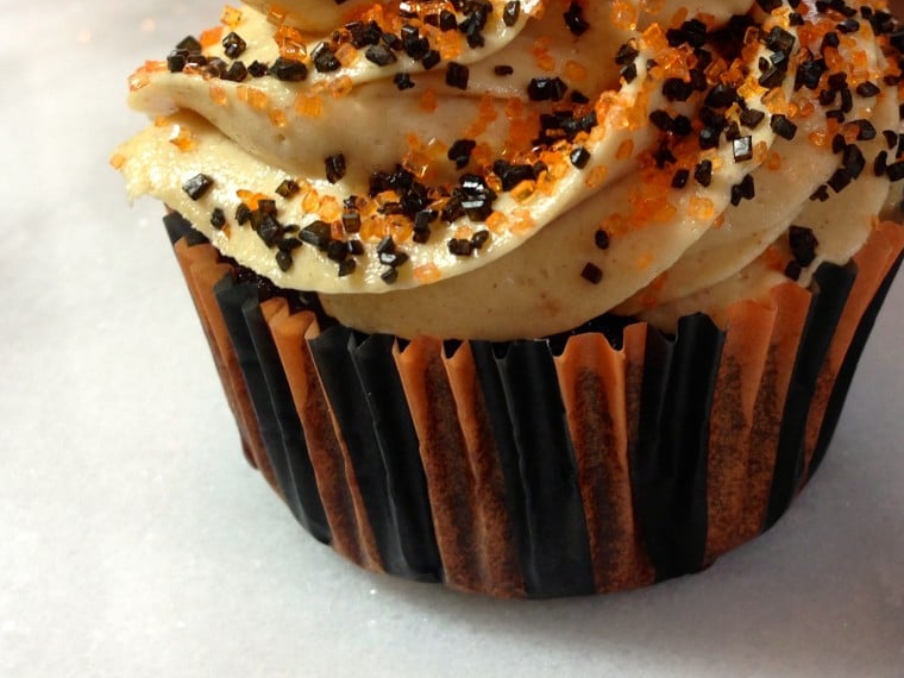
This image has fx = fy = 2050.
The vector from the cupcake liner seen at (544, 428) to the cupcake seen at (534, 174) has a length of 2.4 cm.
